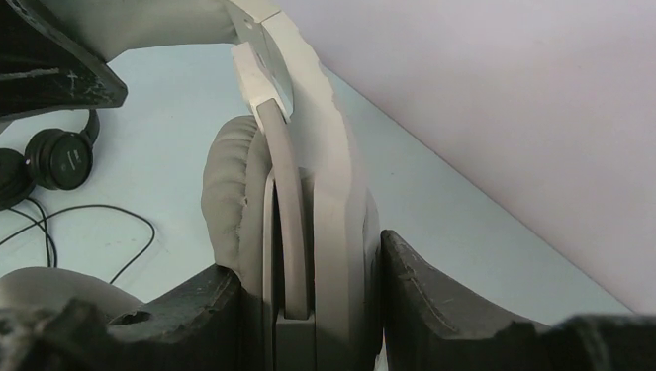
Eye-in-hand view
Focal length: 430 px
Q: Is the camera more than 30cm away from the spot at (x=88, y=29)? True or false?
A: False.
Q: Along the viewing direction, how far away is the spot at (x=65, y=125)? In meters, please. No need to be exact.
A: 0.54m.
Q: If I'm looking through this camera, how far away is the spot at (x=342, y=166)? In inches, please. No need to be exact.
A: 4in.
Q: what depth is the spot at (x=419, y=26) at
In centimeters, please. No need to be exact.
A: 58cm.
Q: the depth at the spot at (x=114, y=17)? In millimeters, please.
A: 169mm.
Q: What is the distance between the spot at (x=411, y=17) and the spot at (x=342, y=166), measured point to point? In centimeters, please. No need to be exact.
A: 53cm.
